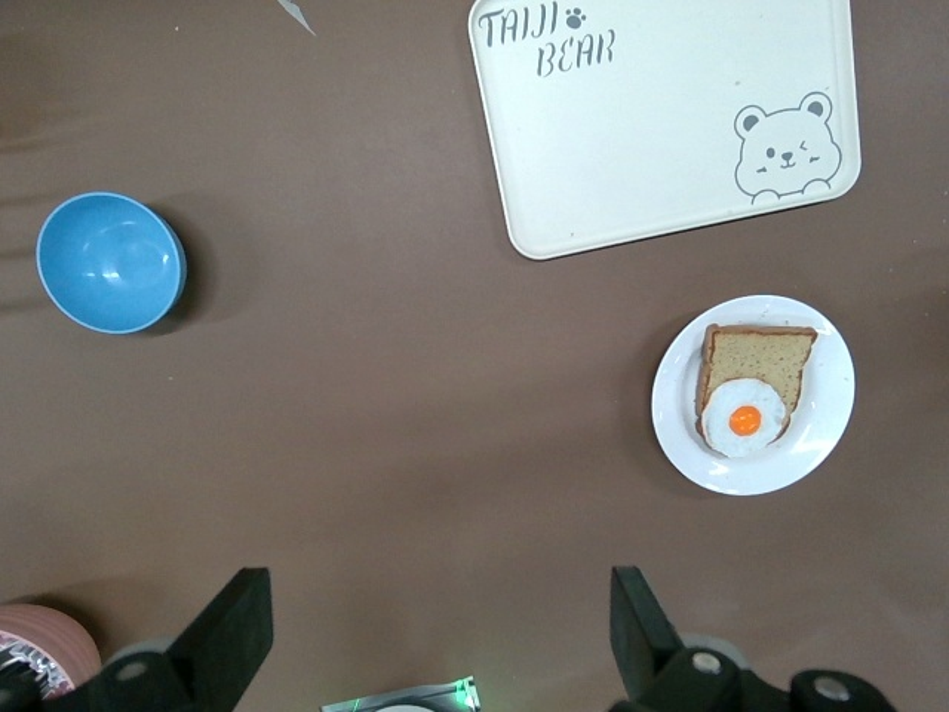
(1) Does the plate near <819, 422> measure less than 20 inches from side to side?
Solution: yes
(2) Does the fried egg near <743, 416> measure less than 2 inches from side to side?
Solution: no
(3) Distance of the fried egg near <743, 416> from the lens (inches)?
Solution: 24.2
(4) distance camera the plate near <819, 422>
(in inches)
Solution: 24.6
